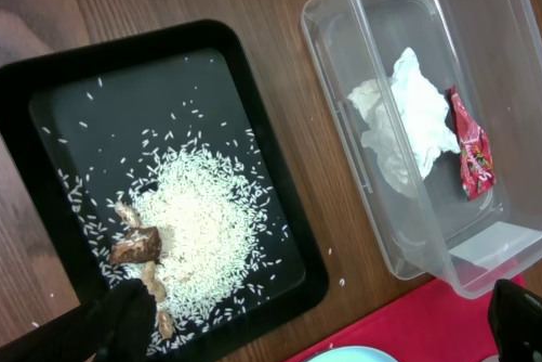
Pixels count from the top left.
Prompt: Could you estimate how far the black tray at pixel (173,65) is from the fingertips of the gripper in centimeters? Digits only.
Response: 29.8

